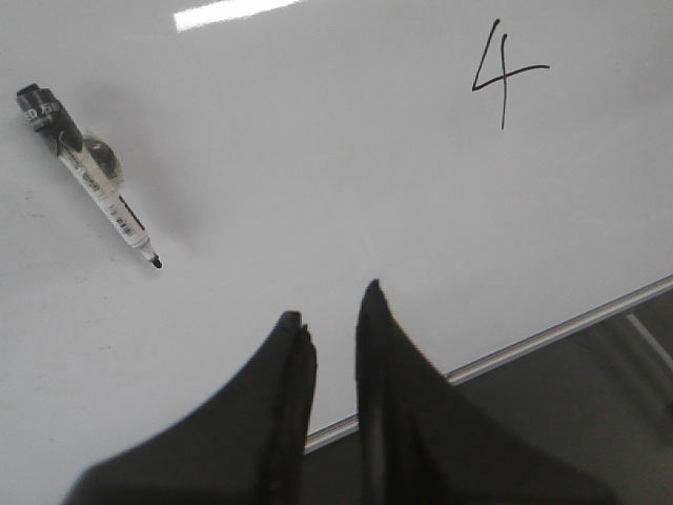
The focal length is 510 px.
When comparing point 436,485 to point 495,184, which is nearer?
point 436,485

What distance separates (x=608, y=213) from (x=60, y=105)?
46.9 cm

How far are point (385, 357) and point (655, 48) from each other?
1.593ft

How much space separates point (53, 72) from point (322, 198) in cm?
19.6

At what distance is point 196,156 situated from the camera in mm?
362

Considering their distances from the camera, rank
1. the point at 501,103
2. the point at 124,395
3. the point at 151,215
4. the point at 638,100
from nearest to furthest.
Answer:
the point at 151,215 < the point at 124,395 < the point at 501,103 < the point at 638,100

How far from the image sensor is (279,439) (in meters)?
0.074

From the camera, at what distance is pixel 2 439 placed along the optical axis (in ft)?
1.249

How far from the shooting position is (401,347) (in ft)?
0.340

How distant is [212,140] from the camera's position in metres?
0.362

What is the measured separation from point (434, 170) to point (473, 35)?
0.108 metres

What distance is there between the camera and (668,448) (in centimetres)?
109.8

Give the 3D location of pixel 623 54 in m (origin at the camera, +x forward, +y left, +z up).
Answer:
(0.449, -0.247, 0.151)

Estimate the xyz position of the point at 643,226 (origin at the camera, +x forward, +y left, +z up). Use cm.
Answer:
(51.9, -30.5, 0.2)

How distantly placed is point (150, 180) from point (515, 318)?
0.358 metres

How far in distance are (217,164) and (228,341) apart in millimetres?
144

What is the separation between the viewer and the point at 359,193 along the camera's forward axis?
1.350 feet

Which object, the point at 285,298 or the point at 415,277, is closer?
the point at 285,298

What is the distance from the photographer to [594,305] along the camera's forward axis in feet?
1.748

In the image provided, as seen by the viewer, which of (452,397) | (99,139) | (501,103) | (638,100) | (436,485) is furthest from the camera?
(638,100)

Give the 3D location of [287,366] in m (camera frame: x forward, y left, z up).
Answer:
(0.095, 0.009, -0.025)

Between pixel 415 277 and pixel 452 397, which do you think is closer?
pixel 452 397

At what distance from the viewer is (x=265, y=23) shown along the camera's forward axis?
1.145ft
